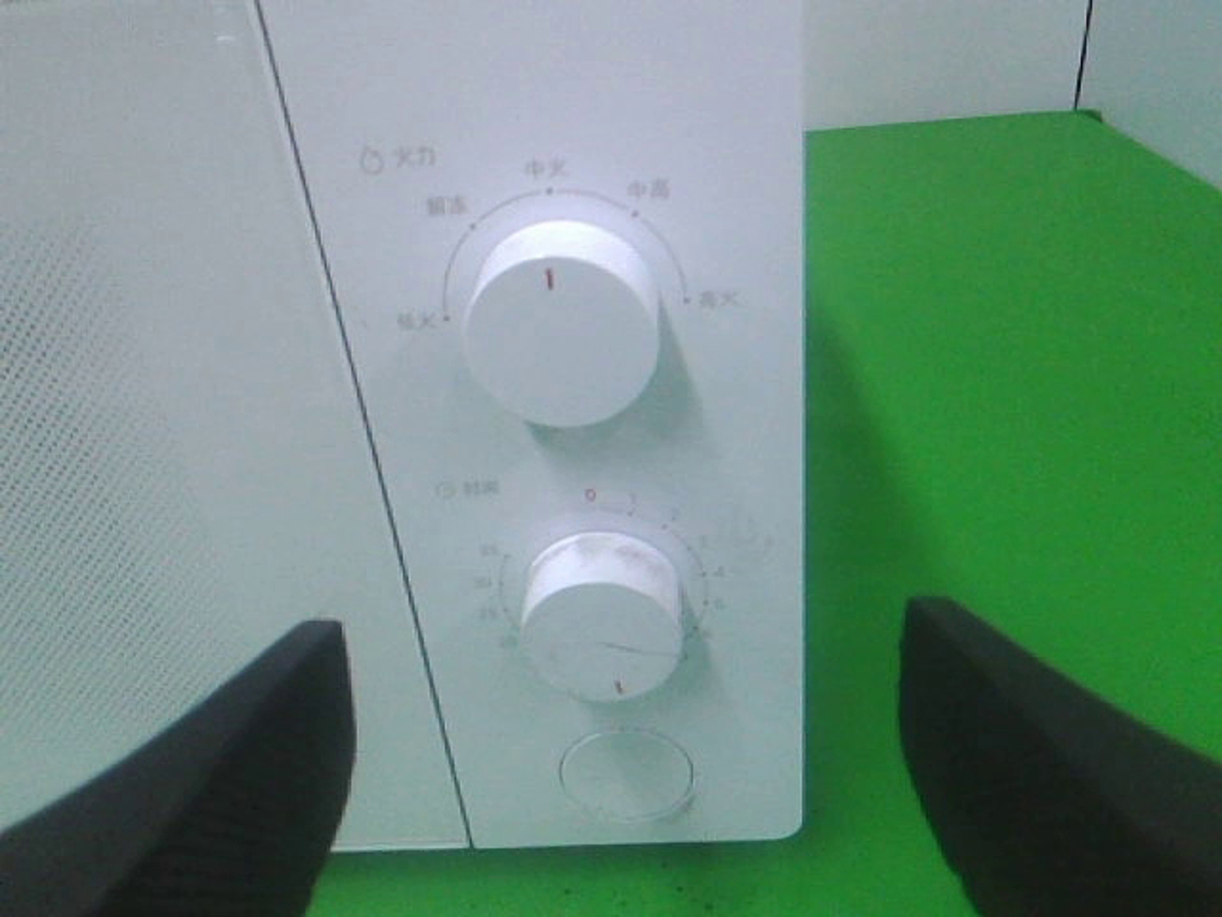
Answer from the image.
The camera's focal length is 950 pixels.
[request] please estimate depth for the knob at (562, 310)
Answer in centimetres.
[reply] About 17.2 centimetres
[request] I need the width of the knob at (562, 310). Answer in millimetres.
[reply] About 35 millimetres
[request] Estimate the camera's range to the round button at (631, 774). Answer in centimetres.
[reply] About 25.3 centimetres
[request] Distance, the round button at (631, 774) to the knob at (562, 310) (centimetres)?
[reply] About 14.0 centimetres
